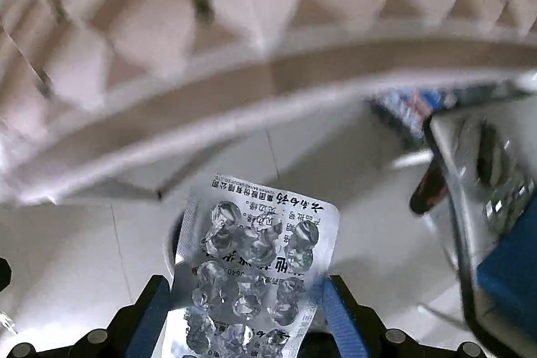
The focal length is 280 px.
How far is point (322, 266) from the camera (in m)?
0.11
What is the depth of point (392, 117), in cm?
70.2
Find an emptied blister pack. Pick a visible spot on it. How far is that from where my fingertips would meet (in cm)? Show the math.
Where the fingertips would meet: at (248, 285), depth ≈ 12.9 cm
Emptied blister pack: at (256, 248), depth ≈ 10.9 cm
Ahead = object depth − fingertip depth = 10.9 − 12.9 = -2.0 cm
Right of the fingertips ≈ 0.3 cm
Down from the fingertips ≈ -2.1 cm
Straight-line distance = √(ahead² + right² + down²) = √((-2.0)² + 0.3² + (-2.1)²) = 2.9 cm
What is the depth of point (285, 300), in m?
0.11
